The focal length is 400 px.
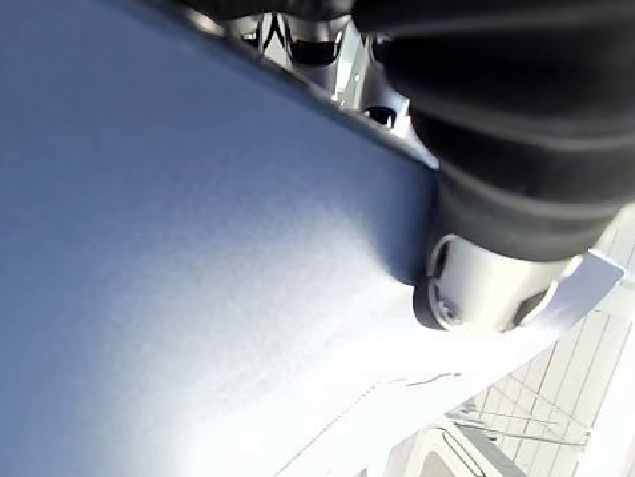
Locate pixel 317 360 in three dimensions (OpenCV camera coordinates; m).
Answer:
(0.000, 0.033, 0.111)

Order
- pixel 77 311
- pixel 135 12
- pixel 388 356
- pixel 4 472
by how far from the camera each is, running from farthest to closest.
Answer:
pixel 388 356, pixel 4 472, pixel 77 311, pixel 135 12

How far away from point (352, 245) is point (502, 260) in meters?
0.03

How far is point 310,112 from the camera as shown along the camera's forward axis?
0.206 feet

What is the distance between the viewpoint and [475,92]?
5.7 centimetres

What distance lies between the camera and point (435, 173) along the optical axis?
0.271ft

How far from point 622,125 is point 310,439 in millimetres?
139

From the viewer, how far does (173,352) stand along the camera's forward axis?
0.09 meters

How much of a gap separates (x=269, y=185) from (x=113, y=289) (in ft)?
0.10

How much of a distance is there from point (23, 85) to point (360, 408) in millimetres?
141

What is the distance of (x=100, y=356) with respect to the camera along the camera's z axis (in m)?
0.08

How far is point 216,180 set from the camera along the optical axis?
6.5 centimetres

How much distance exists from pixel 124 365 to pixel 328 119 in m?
0.06

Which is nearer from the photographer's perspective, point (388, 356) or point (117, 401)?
point (117, 401)

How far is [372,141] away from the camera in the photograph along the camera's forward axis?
0.07 metres

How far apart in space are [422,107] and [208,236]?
0.04 meters

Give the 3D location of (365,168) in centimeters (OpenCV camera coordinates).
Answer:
(0.9, -1.3, 7.5)

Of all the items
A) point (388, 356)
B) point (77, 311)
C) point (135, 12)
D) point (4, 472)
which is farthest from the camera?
point (388, 356)

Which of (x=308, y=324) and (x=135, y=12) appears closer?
(x=135, y=12)

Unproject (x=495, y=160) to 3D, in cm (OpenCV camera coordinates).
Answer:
(2.7, -1.2, 6.4)

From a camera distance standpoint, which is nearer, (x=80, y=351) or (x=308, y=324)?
(x=80, y=351)

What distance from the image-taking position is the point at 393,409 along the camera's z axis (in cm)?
16.1

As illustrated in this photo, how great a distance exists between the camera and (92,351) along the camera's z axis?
0.07 m
